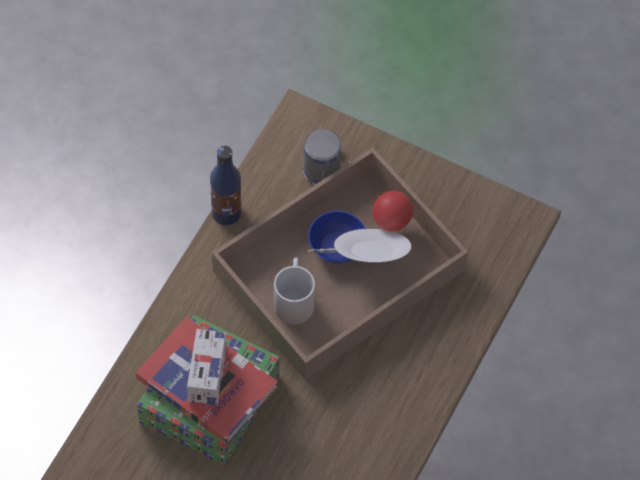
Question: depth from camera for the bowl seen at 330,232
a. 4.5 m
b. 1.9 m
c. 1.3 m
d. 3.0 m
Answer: a

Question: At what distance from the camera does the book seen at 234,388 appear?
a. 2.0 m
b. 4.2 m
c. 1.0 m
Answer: b

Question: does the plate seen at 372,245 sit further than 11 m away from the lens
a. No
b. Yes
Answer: a

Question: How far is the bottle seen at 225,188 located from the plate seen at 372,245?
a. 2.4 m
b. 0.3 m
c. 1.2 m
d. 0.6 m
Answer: b

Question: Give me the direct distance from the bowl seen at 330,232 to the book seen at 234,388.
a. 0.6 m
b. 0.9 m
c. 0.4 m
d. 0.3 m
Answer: c

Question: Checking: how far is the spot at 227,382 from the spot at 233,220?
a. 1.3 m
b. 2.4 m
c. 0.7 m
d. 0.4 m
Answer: d

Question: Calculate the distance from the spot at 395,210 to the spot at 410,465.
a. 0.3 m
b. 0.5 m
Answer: b

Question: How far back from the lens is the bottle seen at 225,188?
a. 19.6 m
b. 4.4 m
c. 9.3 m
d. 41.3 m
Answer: b

